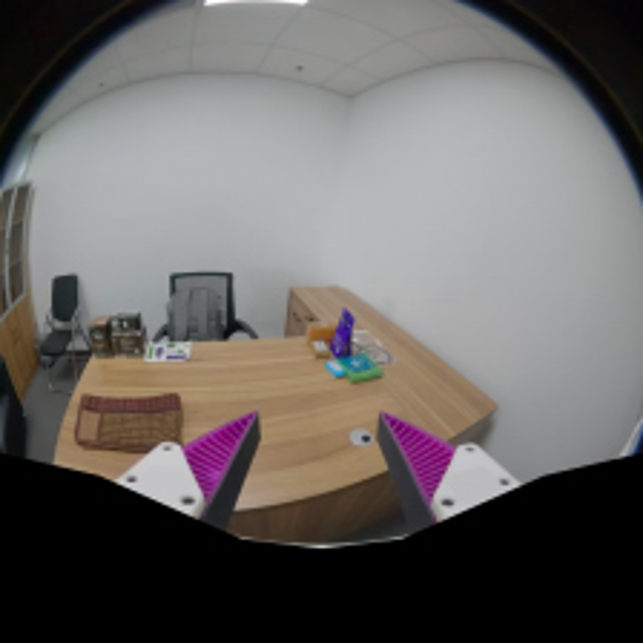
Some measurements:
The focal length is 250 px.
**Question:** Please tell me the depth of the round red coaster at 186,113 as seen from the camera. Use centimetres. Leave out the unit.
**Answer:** not in the image

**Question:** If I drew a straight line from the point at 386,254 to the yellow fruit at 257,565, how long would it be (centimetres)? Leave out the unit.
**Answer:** yellow fruit not visible

**Question:** Where in the image do you see the wooden desk, and how far from the camera (in centimetres)?
**Answer:** 274,388, 79.2 cm

**Question:** Tell me the distance from the viewpoint to the office chair at 202,302. Use centimetres. Leave out the unit.
**Answer:** 129.7

